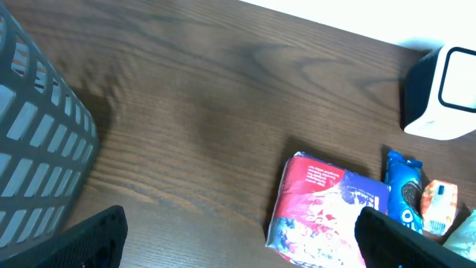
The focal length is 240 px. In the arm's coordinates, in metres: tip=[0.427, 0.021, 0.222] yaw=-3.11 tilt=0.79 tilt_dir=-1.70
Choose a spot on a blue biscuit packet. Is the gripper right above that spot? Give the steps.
Blue biscuit packet: at (404, 170)
Where the gripper would land: (210, 215)
Error right in the image: about 0.266 m
Error up in the image: about 0.062 m
Image right, in the arm's axes = (cos(yaw), sin(yaw)) = (cos(-3.11), sin(-3.11)) = (-1.000, -0.032)
Image up, in the arm's axes = (-sin(yaw), cos(yaw)) = (0.032, -1.000)
Move = error right * image right + error up * image up = 0.266 * (-1.000, -0.032) + 0.062 * (0.032, -1.000) = (-0.264, -0.071) m
Target = tip + move = (0.427, 0.021) + (-0.264, -0.071) = (0.163, -0.050) m
Length of the move = sqrt((-0.264)^2 + (-0.071)^2) = 0.273 m
Lined up (within 0.02 m)? 0.273 >= 0.02, so no
